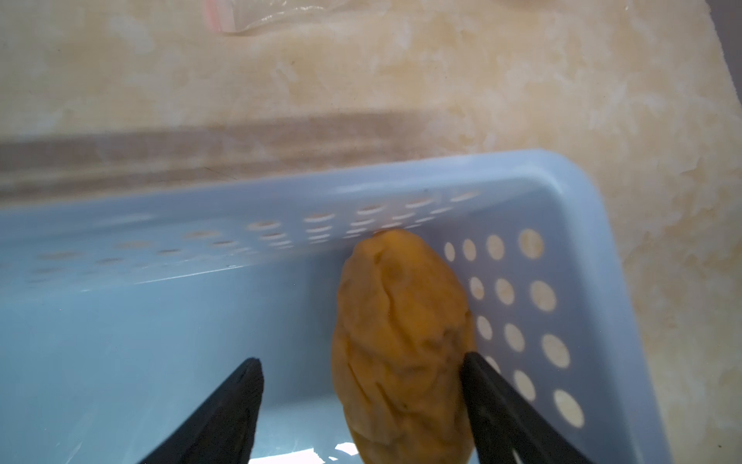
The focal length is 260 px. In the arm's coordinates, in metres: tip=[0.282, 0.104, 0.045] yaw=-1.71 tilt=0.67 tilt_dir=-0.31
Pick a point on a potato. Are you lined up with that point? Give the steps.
Potato: at (402, 329)
Spot straight below the gripper: (363, 371)
Gap right in the image: about 0.011 m
Gap up in the image: about 0.017 m
Image right, in the arm's axes = (cos(yaw), sin(yaw)) = (cos(-1.71), sin(-1.71)) = (-0.139, -0.990)
Image up, in the arm's axes = (-sin(yaw), cos(yaw)) = (0.990, -0.139)
Move = gap right * image right + gap up * image up = 0.011 * (-0.139, -0.990) + 0.017 * (0.990, -0.139) = (0.015, -0.013) m
Goal = tip + move = (0.282, 0.104) + (0.015, -0.013) = (0.297, 0.091) m
Distance to move = sqrt(0.015^2 + (-0.013)^2) = 0.01985 m
Lined up (within 0.02 m)? 0.01985 < 0.02, so yes
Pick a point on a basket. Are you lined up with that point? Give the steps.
Basket: at (561, 173)
Spot straight below the gripper: (363, 371)
Gap right in the image: about 0.048 m
Gap up in the image: about 0.057 m
Image right, in the arm's axes = (cos(yaw), sin(yaw)) = (cos(-1.71), sin(-1.71)) = (-0.139, -0.990)
Image up, in the arm's axes = (-sin(yaw), cos(yaw)) = (0.990, -0.139)
Move = gap right * image right + gap up * image up = 0.048 * (-0.139, -0.990) + 0.057 * (0.990, -0.139) = (0.050, -0.055) m
Goal = tip + move = (0.282, 0.104) + (0.050, -0.055) = (0.332, 0.049) m
Distance to move = sqrt(0.050^2 + (-0.055)^2) = 0.074 m
Lined up (within 0.02 m)? 0.074 >= 0.02, so no
